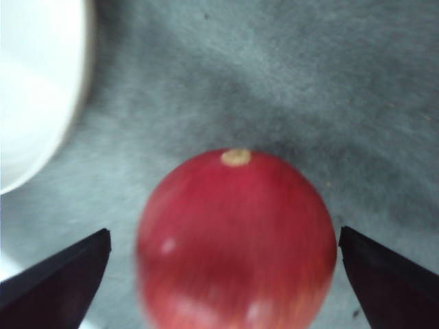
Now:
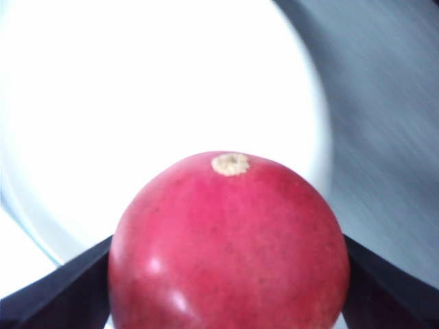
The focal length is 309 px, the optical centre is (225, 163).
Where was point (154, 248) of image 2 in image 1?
moved
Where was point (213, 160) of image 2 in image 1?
moved
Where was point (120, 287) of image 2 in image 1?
on the gripper
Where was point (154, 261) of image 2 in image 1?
moved
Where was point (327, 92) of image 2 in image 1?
out of view
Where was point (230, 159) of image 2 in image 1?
moved
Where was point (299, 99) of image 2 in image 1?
out of view
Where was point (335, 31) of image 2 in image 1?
out of view
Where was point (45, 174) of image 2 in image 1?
out of view
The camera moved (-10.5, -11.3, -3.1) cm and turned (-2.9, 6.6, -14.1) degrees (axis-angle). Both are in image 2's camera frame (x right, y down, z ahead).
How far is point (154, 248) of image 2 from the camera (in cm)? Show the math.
In image 1: it moved, so can't triangulate
Estimated depth ~ 7.8 cm
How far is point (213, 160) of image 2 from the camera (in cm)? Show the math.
In image 1: it moved, so can't triangulate
Estimated depth ~ 9.3 cm
